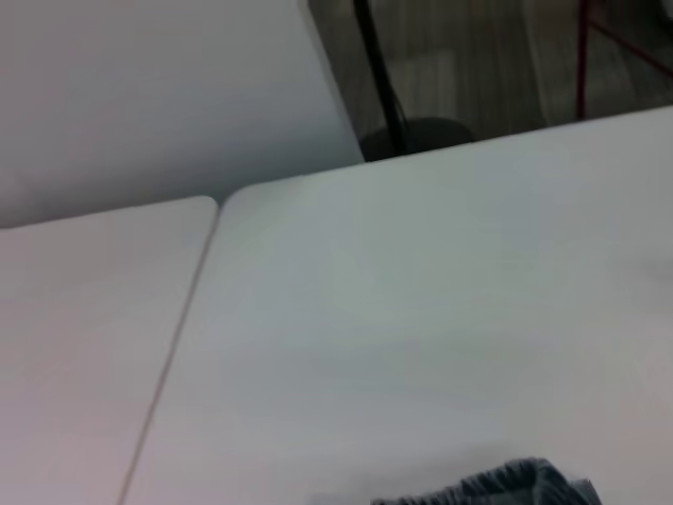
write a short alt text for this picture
a blurry view of white surfaces side by side, with some gathered dark fabric at the bottom edge and a wood-look floor at the top.
Is the surface at [197, 61] further away from the camera than the surface at [589, 261]?
yes
What distance separates the surface at [239, 207] from the camera?
I'd say 64.8 centimeters.
Of the waistband located at [493, 485] and the surface at [146, 242], which sits deeper in the scene?
The surface at [146, 242], by depth.
need distance the surface at [587, 357] to the waistband located at [493, 485]
Straight line: 10.5 centimeters.
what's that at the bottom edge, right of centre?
it's a piece of dark blue-grey fabric with a gathered, elastic-looking edge.
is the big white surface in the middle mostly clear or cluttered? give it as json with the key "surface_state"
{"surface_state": "mostly clear"}
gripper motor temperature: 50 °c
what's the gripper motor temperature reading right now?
50 °c
